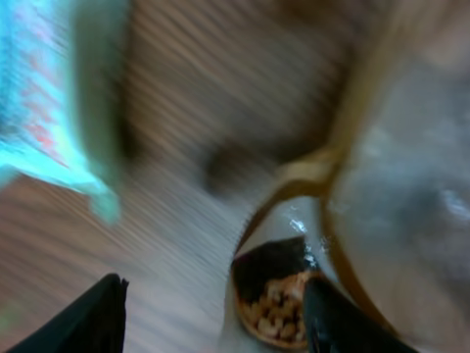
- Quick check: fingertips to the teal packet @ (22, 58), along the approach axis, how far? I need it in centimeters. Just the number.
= 2.9
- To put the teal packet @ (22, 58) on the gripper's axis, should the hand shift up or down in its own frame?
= up
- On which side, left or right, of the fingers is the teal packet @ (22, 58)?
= left
